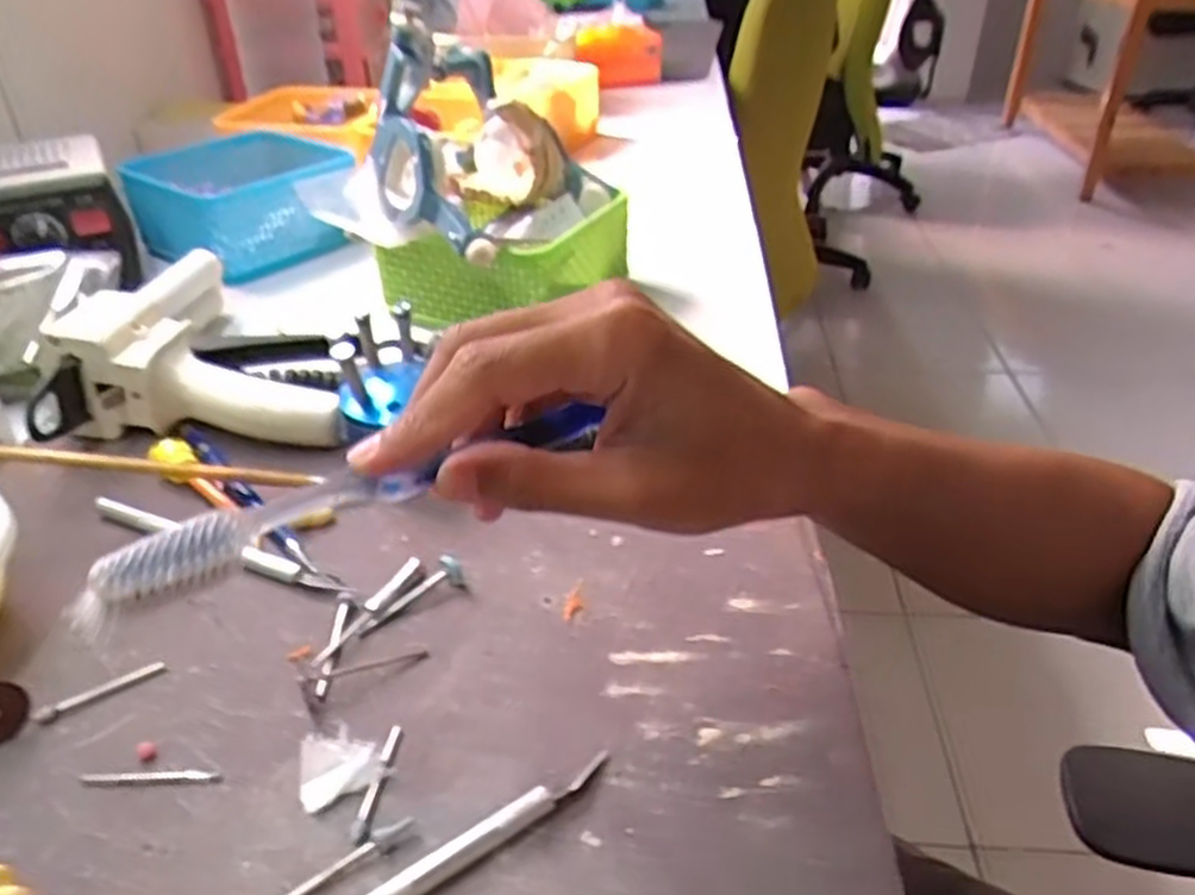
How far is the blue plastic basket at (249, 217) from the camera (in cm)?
65.6
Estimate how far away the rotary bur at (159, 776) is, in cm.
28.4
